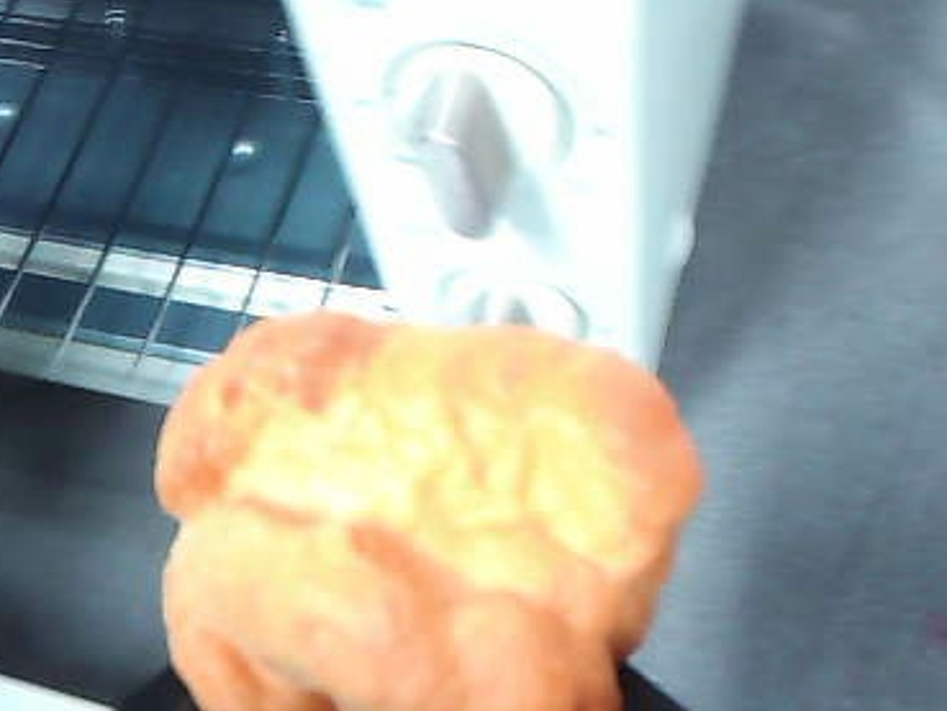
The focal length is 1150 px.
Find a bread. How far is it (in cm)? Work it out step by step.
Pixel: (432, 517)
Edges: (173, 652), (613, 687)
Apparent span = sqrt((613 - 173)^2 + (687 - 652)^2) = 441 px
Real span: about 3.9 cm
Distance = focal length * real span / apparent span = 1150 * 3.9 / 441 = 10.2 cm
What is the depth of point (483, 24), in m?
0.211
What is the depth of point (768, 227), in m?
0.388
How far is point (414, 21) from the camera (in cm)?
21.6
